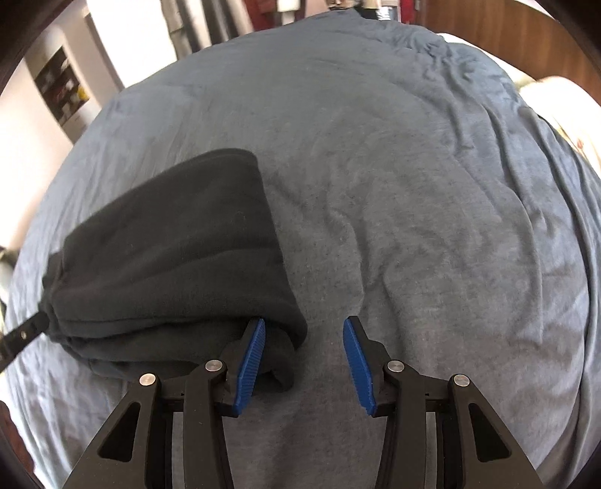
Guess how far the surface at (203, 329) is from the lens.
Depth: 11.2 centimeters.
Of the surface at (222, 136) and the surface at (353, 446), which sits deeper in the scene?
That's the surface at (222, 136).
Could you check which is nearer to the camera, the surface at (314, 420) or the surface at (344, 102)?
The surface at (314, 420) is closer to the camera.
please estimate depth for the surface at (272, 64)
39.4 centimeters from the camera.
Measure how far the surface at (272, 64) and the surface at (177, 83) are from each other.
32.8 centimeters or so.
